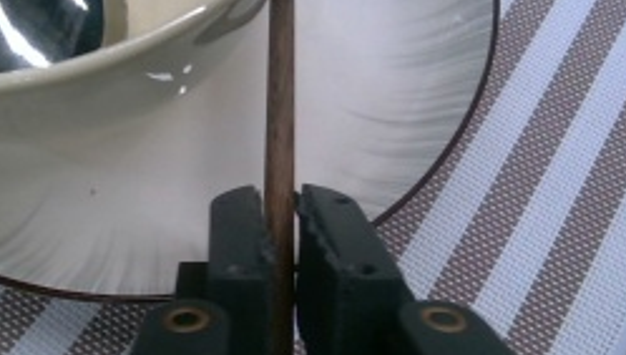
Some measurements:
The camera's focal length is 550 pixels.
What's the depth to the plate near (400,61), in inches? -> 6.3
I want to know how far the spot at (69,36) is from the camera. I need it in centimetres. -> 11.6
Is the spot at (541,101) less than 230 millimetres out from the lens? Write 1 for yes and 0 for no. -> 1
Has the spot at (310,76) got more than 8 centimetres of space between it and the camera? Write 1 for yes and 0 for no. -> 1
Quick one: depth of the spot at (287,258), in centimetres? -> 9.7
